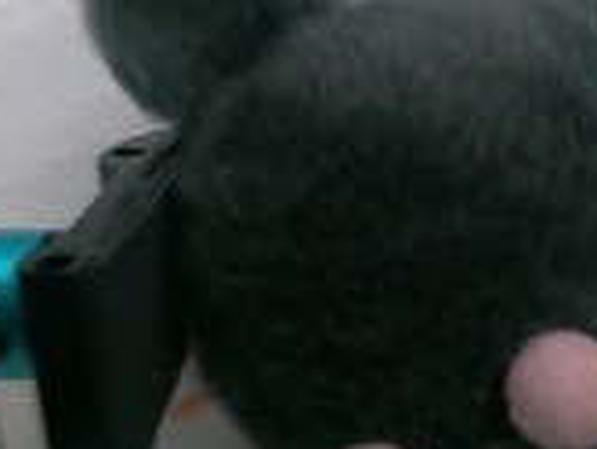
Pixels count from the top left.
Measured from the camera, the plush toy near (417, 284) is 0.078 metres away.
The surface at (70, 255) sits 0.074 metres from the camera.
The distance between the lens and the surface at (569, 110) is 0.080 metres.
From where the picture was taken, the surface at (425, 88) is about 0.079 metres away.
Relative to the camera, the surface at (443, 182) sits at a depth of 0.078 metres.
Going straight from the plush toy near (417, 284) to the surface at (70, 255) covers 0.033 metres.
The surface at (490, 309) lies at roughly 0.078 metres from the camera.
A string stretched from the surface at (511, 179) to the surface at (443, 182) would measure 0.007 metres.
